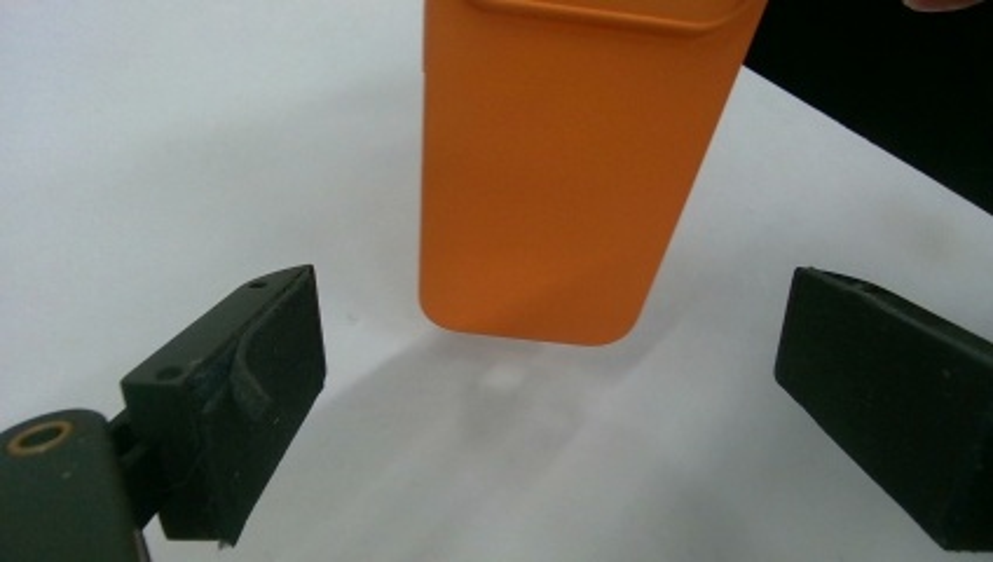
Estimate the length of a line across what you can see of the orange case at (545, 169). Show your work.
Actual size ≈ 7.2 cm
Opposite edges: (425, 167), (696, 172)
Size in pixels = √((696 − 425)² + (172 − 167)²) = 271 px
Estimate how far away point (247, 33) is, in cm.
28.4
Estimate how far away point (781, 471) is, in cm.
19.7
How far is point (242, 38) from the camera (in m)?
0.281
